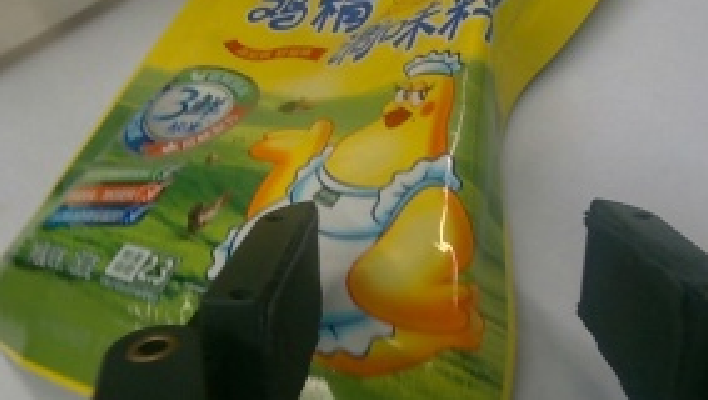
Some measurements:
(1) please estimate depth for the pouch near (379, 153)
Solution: 12.3 cm
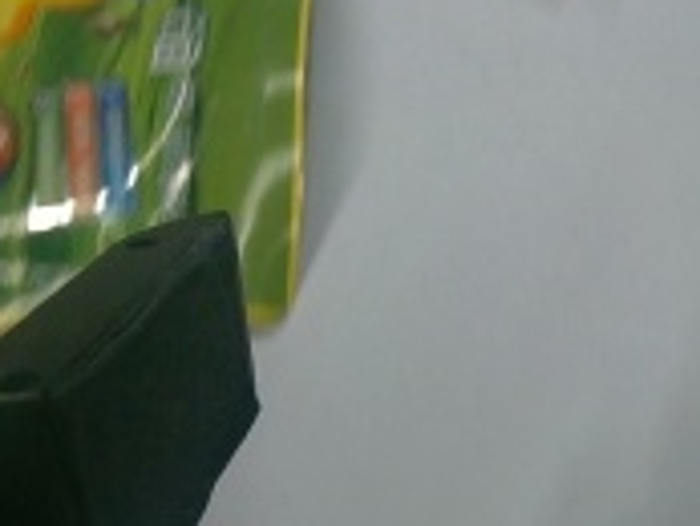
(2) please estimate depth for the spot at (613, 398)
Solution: 16.4 cm
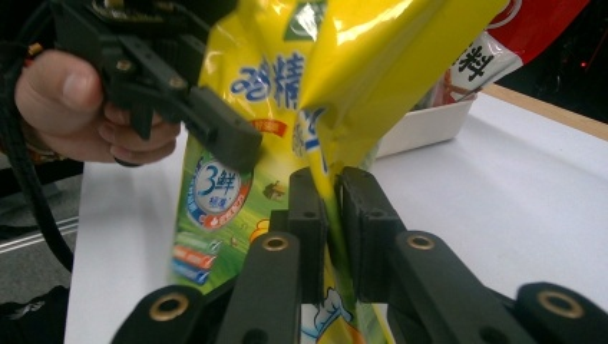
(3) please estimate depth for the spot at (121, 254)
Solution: 22.1 cm
